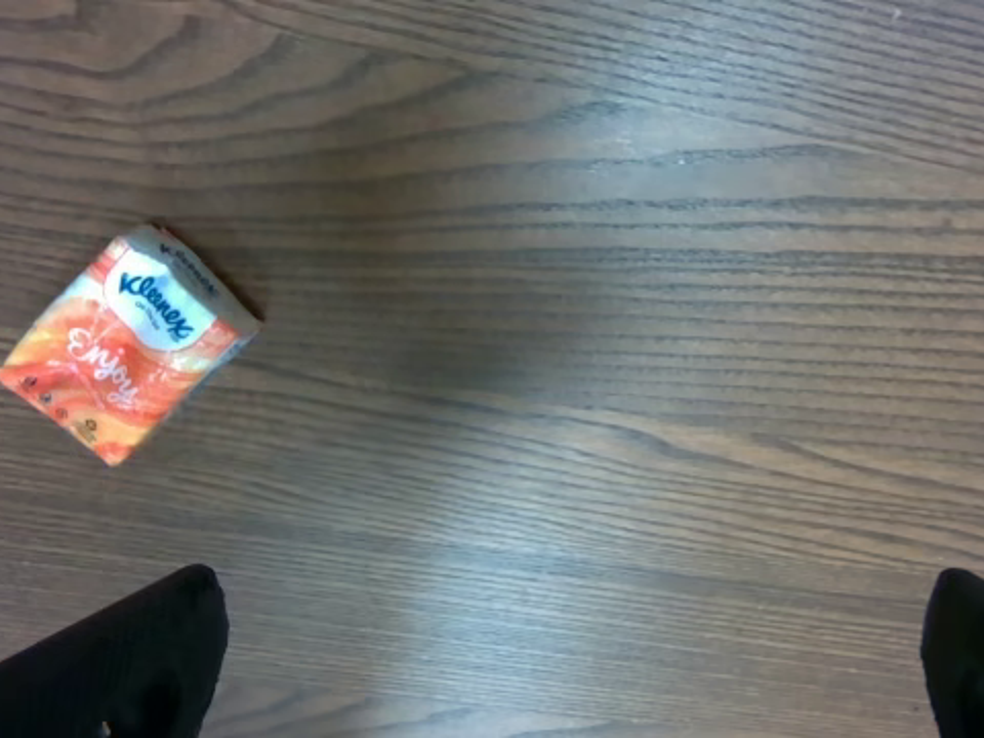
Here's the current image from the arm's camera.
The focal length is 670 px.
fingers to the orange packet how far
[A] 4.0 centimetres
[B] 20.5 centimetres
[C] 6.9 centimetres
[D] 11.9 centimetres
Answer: [B]
